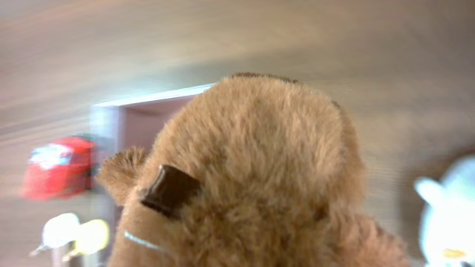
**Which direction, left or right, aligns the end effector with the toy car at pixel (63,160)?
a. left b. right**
a.

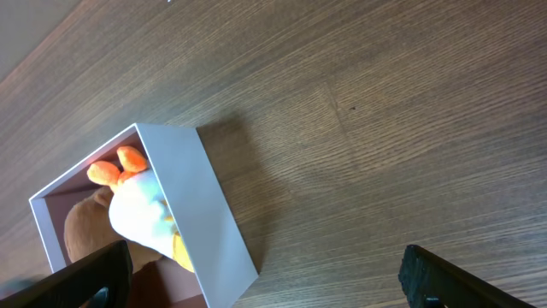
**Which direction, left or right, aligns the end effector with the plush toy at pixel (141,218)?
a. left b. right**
a.

